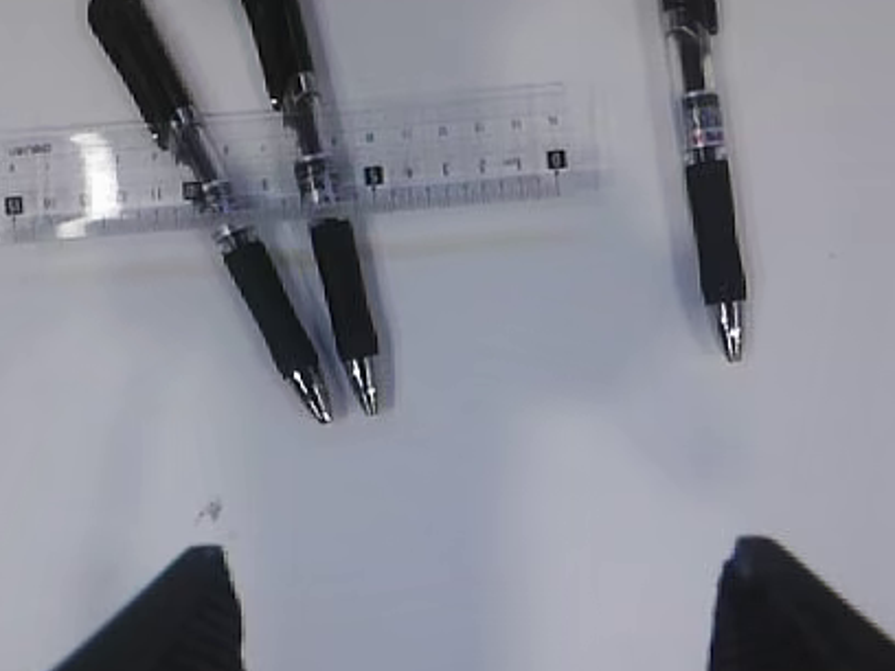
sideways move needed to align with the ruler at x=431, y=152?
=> left: 0.7 cm
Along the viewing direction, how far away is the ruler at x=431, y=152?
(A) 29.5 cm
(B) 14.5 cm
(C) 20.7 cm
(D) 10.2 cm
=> A
